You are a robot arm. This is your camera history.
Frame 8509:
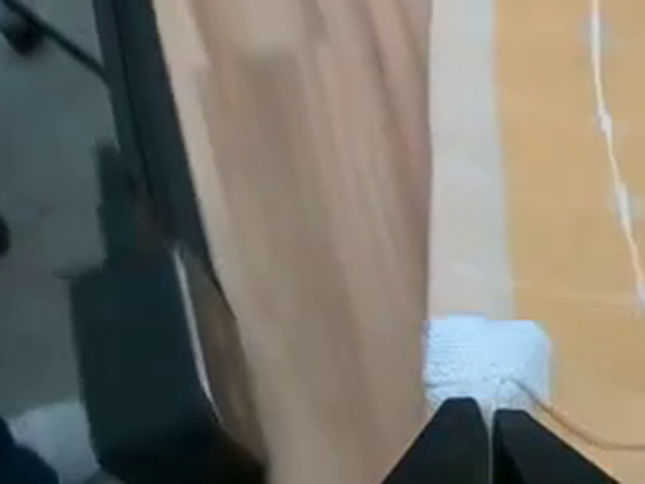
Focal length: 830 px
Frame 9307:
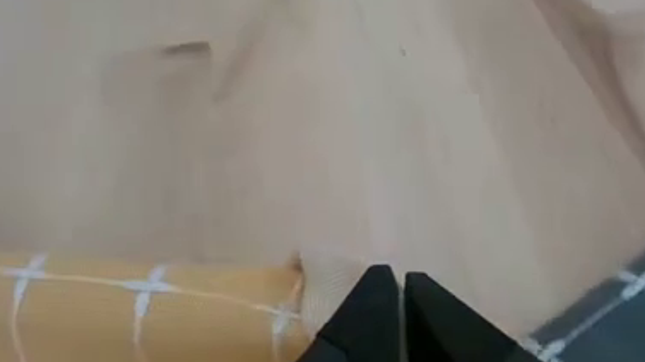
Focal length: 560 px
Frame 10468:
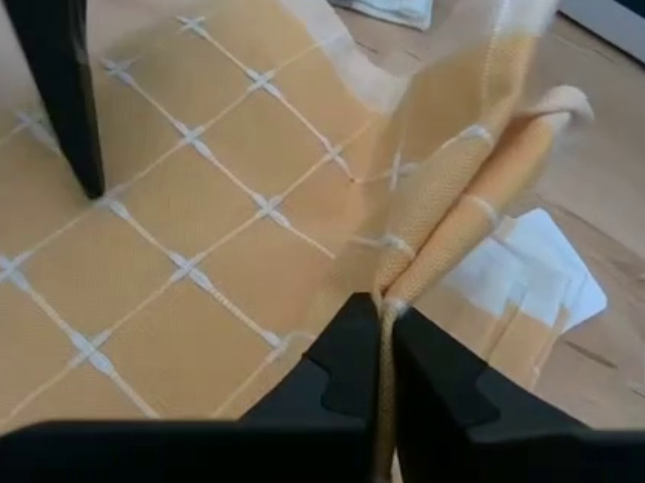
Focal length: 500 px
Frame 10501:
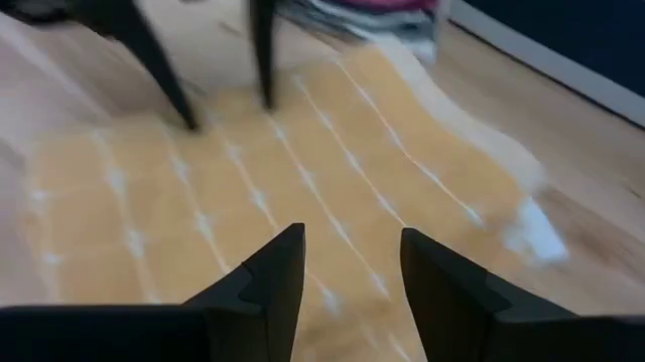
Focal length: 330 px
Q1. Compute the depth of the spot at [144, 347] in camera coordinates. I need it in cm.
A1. It's about 3.6 cm away.

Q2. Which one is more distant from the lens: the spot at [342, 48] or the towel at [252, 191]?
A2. Looks like the spot at [342, 48].

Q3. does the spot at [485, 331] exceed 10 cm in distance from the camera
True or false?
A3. false

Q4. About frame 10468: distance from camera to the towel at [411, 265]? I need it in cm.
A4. Roughly 10.7 cm.

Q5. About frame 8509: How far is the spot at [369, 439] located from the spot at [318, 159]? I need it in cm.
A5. That's roughly 8.8 cm.

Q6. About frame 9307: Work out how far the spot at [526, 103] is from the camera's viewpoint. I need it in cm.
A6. It's about 17.9 cm away.

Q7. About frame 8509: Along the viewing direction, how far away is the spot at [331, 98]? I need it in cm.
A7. Its depth is about 26.2 cm.

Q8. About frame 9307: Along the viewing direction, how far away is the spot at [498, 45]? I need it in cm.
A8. Estimated at 19.5 cm.

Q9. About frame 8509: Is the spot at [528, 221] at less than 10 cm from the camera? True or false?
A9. false

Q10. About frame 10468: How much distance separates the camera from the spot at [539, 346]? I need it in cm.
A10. 18.5 cm from the camera.

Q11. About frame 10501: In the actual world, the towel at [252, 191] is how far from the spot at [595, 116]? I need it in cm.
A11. About 33.1 cm apart.

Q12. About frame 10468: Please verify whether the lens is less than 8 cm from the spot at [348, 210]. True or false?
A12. false

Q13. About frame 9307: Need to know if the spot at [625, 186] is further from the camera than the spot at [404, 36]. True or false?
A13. false

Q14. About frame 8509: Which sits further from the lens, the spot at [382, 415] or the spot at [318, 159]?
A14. I'd go with the spot at [318, 159].

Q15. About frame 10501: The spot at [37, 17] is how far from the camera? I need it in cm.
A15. The spot at [37, 17] sits about 21.4 cm away.

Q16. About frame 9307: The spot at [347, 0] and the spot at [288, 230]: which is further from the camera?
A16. It would be the spot at [347, 0].

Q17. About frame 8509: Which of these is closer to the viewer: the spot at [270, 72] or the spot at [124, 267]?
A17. That's the spot at [124, 267].

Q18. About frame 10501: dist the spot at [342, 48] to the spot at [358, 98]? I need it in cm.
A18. Just about 8.6 cm.

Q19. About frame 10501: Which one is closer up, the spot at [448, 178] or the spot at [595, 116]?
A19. Pretty sure it's the spot at [448, 178].

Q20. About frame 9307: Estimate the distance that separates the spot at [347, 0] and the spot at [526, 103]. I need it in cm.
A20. roughly 7.8 cm

